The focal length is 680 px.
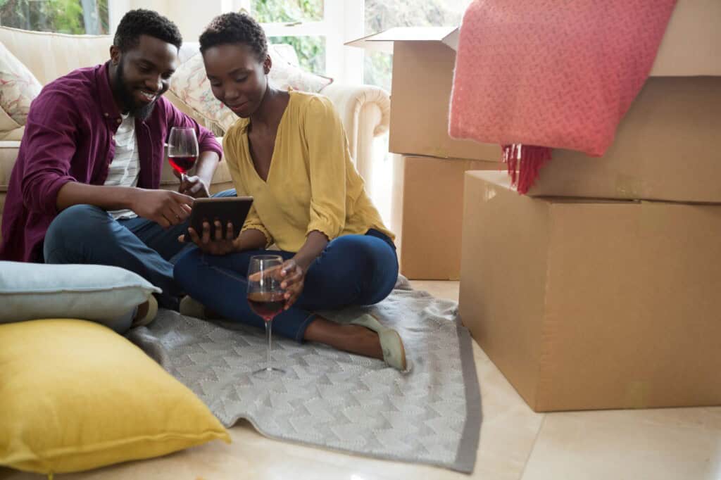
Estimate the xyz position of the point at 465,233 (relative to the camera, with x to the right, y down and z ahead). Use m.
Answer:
(0.27, -0.02, 1.73)

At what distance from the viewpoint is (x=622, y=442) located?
118 centimetres

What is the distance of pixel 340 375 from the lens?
1.42 m

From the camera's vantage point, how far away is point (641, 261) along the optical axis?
1.26 meters

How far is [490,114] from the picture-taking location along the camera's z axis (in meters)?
1.17

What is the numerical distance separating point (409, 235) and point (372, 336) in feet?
2.63

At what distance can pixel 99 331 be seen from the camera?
125cm

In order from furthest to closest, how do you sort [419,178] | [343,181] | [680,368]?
[419,178] > [343,181] > [680,368]

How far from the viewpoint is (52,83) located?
175cm

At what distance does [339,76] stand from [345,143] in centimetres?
255

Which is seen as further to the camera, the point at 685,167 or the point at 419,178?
the point at 419,178

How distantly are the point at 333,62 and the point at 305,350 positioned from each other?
2800mm

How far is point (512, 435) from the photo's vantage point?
1.20 metres

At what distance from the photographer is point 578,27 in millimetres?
1111

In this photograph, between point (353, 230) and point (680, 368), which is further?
point (353, 230)

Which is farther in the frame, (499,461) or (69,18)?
(69,18)

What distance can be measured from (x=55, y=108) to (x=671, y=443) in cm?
154

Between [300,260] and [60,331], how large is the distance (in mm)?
481

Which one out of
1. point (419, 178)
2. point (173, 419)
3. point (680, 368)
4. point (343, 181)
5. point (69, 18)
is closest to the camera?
point (173, 419)

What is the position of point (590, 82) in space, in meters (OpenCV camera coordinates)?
(0.37, -0.25, 1.10)

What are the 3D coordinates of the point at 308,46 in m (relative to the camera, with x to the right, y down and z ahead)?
(-0.31, -1.16, 4.07)

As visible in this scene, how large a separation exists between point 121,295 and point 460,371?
72cm

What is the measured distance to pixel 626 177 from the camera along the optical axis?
125cm
